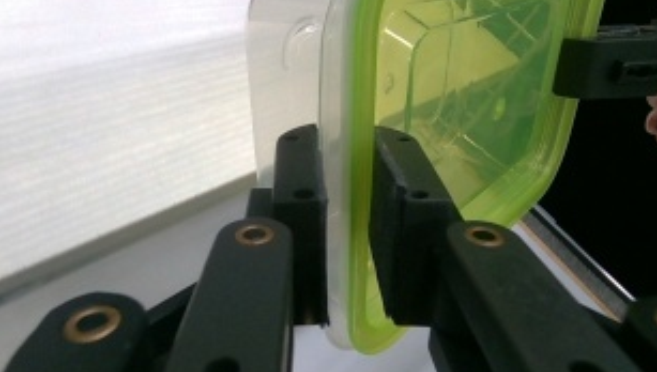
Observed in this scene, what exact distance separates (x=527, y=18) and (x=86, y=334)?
0.602ft

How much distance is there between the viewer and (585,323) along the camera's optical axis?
0.058m

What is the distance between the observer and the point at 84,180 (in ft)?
1.187

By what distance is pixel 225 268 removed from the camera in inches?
2.65

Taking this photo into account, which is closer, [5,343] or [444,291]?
[444,291]

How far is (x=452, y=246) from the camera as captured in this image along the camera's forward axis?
0.074m

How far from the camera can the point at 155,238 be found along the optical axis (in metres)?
0.366

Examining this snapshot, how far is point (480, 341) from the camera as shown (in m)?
0.062

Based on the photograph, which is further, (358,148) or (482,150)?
(482,150)

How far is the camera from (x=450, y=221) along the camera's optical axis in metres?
0.083

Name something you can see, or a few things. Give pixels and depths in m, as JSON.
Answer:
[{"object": "box", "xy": [416, 82], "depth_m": 0.175}]

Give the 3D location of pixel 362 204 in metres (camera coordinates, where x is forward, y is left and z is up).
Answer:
(0.104, -0.008, -0.004)

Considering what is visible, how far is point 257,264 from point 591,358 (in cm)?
4.3

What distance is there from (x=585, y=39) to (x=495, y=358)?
165 mm

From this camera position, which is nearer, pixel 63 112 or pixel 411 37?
pixel 411 37

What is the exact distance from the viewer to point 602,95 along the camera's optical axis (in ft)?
0.609

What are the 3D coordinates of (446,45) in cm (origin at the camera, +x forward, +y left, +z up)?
(17.6, -4.5, 5.3)

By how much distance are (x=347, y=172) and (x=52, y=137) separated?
36.2cm
